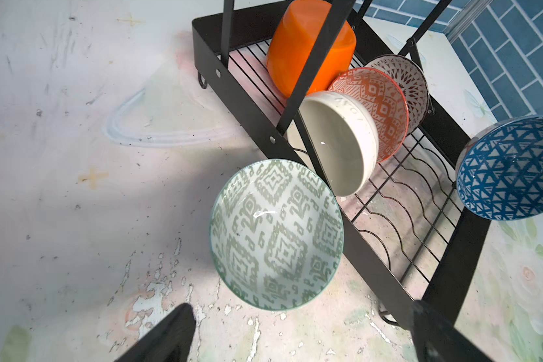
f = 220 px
If the camera pans steadily, which direction, left or right, makes the orange-red patterned bowl at (365, 83) drop out of view soonest? Answer: left
Suppose you stand behind the camera facing the same way. Which shoulder, left or right, is the orange-red patterned bowl at (365, 83) closer to? Answer: right
